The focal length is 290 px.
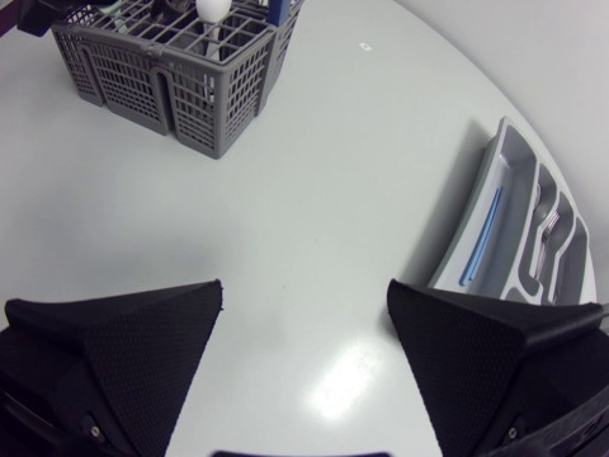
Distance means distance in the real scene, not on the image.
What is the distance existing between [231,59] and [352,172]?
0.581 ft

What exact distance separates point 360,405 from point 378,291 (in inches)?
4.35

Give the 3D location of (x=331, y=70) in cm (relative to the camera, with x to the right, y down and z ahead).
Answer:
(3.6, -20.8, 33.9)

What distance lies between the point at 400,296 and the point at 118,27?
257 millimetres

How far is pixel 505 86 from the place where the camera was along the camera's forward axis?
469mm

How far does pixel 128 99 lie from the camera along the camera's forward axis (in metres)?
0.214

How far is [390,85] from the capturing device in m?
0.359

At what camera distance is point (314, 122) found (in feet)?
0.991

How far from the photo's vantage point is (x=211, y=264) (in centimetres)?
23.1

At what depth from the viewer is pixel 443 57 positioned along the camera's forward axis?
43.8 centimetres

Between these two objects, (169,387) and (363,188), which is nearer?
(169,387)

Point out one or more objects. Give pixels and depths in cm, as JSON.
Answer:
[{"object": "blue utensil", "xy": [485, 235], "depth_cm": 31.2}]

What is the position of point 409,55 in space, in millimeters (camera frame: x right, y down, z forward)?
(179, -293, 404)

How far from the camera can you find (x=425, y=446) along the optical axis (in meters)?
0.220

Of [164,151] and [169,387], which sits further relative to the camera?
[164,151]

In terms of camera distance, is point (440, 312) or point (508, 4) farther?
point (508, 4)

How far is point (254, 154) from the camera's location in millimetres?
272

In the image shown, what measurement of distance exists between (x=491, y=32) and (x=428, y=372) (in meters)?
0.655
